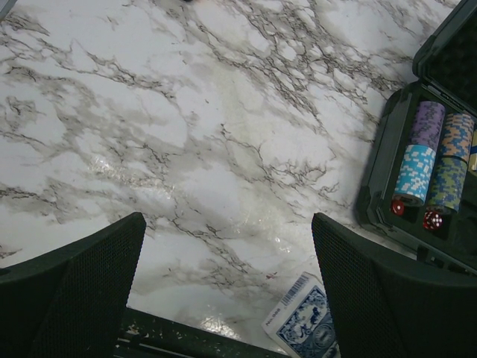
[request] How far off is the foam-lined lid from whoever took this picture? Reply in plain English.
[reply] About 0.396 m from the camera.
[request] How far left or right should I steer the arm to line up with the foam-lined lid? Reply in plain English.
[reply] 0.286 m to the right.
